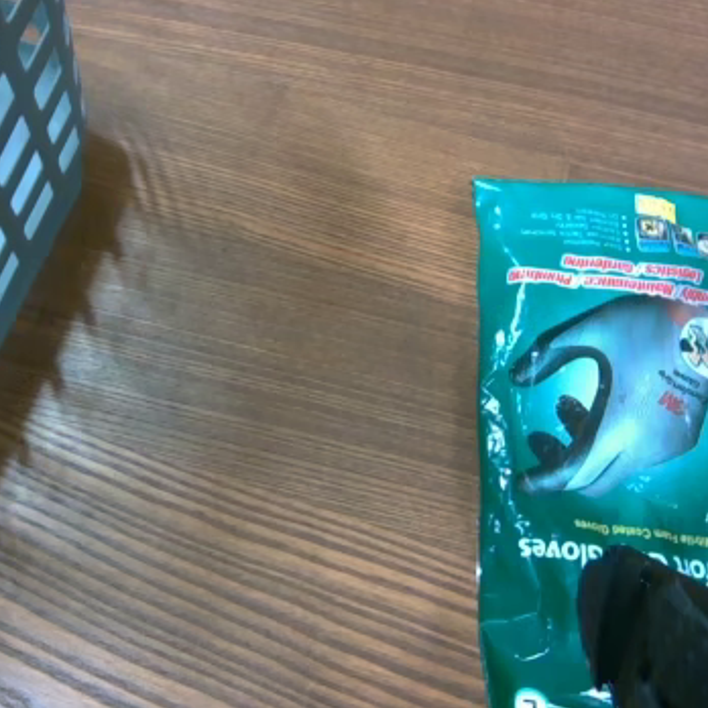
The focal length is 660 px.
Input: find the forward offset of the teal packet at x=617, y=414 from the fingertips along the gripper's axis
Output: roughly 0.185 metres
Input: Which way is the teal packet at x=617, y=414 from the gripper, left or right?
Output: right
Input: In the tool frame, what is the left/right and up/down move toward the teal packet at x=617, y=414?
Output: right 0.154 metres, down 0.086 metres
